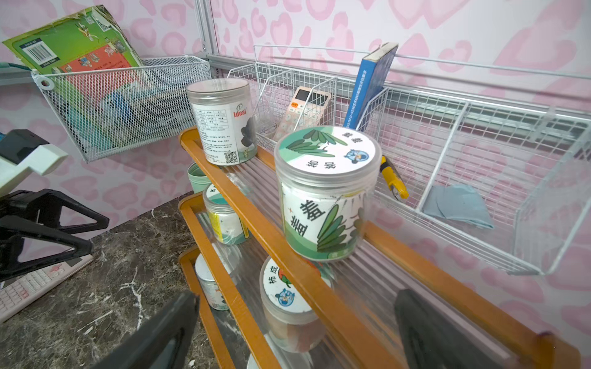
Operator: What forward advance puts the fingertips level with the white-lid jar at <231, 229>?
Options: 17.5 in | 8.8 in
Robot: 8.8 in
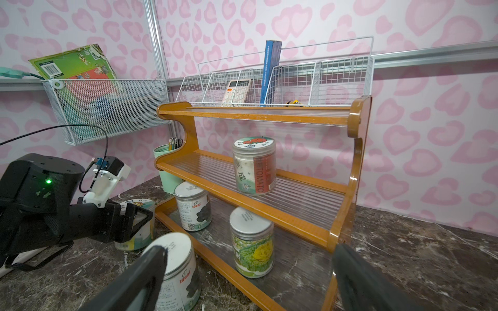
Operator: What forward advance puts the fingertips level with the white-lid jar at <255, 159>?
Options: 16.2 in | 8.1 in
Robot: 8.1 in
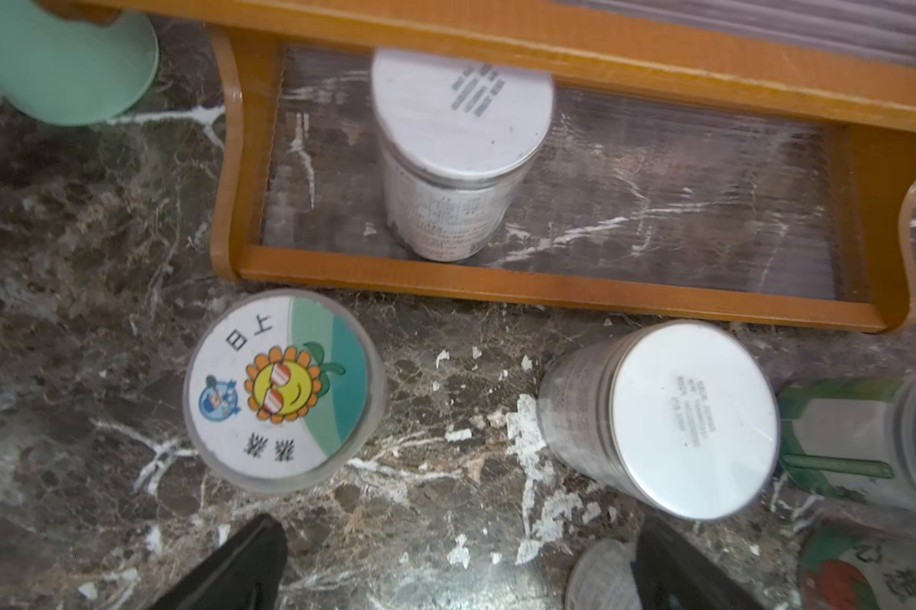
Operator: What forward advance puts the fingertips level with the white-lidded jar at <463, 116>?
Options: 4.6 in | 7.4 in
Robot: 4.6 in
